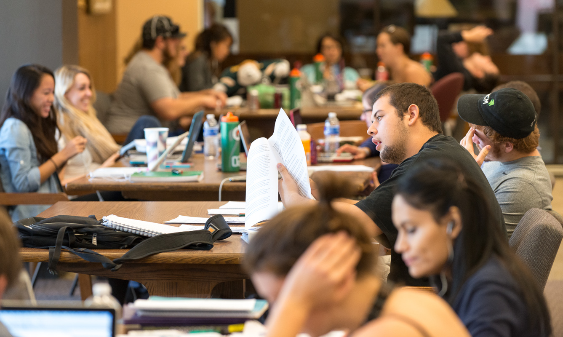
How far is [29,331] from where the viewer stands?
188 centimetres

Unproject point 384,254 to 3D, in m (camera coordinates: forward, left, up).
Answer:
(4.10, -0.37, -0.31)

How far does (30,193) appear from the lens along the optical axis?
5.32 metres

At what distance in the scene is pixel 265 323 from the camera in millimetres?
2252

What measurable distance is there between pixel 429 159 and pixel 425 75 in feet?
22.6

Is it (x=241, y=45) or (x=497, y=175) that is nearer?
(x=497, y=175)

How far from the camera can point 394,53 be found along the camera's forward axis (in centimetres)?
923

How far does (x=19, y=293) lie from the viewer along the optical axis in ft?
6.79

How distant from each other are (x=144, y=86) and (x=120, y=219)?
17.8ft

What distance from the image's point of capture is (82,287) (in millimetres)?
5281

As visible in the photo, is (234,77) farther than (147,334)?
Yes

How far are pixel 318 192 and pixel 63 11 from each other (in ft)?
20.9

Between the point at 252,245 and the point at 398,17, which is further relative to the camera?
the point at 398,17

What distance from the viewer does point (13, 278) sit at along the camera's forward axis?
190 centimetres

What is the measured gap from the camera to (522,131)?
3.65 metres

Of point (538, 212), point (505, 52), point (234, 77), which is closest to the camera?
point (538, 212)

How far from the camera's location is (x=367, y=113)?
604 cm

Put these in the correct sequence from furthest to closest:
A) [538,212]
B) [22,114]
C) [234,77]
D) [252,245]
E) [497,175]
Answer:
1. [234,77]
2. [22,114]
3. [497,175]
4. [538,212]
5. [252,245]

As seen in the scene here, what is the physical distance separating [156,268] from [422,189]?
4.81 feet

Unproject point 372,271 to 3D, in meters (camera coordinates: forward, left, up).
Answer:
(1.67, -0.13, -0.15)

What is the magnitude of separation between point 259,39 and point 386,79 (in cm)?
316

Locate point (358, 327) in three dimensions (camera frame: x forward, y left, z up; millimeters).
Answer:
(1668, -114, -235)

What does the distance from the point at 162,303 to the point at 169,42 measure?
744cm
